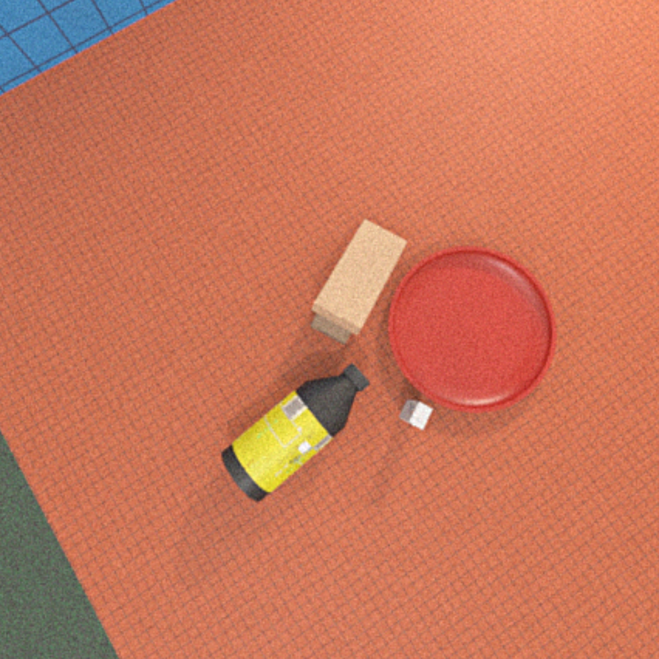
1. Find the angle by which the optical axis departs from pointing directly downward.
7°
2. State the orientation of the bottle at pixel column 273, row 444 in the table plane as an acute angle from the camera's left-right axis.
40°
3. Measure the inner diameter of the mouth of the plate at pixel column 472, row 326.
0.177 meters
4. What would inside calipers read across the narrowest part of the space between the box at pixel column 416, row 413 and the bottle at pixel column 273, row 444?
0.048 meters
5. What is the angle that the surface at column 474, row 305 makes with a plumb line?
90°
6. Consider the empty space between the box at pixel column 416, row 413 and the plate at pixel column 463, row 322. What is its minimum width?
0.011 meters
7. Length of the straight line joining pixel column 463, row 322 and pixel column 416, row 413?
0.130 meters
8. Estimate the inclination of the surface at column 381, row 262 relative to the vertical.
75°
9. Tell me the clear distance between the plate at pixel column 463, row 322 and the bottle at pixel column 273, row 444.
0.040 meters
